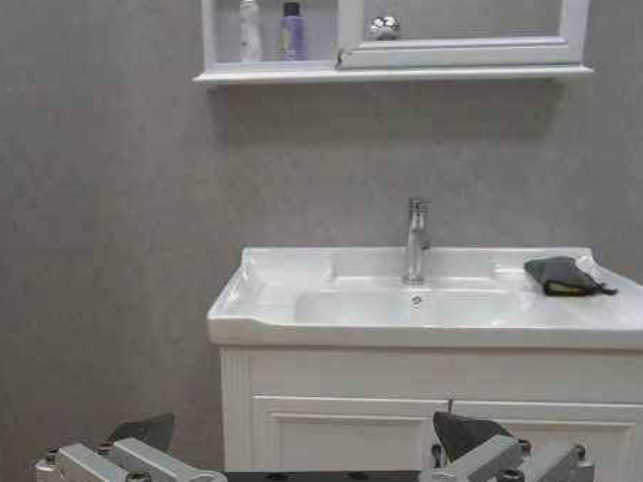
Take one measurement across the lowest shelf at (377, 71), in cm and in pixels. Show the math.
Actual size ≈ 76.5 cm
Edges: (199, 75), (588, 67)
Size in pixels = sqrt((588 - 199)^2 + (75 - 67)^2) = 389 px
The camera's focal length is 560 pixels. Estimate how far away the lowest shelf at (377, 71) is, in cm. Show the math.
Depth = focal length * actual size / size in pixels = 560 * 76.5 / 389 = 110.1 cm
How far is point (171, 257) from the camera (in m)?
1.360
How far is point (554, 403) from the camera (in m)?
0.902
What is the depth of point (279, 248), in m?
1.320
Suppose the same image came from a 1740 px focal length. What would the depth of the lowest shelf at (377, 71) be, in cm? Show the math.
Depth = focal length * actual size / size in pixels = 1740 * 76.5 / 389 = 342.2 cm
